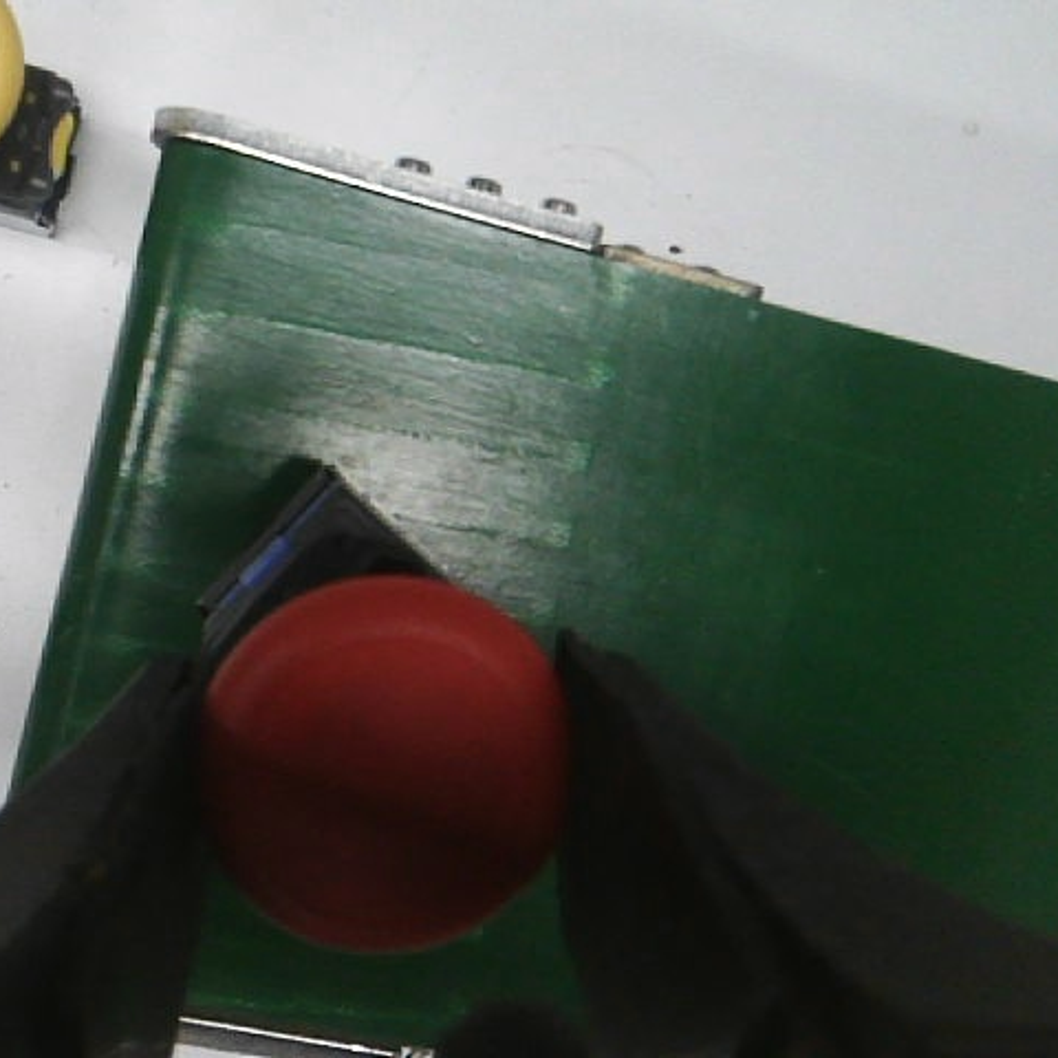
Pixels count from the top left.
Tell me the width of the red round cap @ x=389, y=726 in the real world. Give it in inches. Number only.
1.5
How far from the camera would you say the red round cap @ x=389, y=726 is in inches? Number only.
4.4
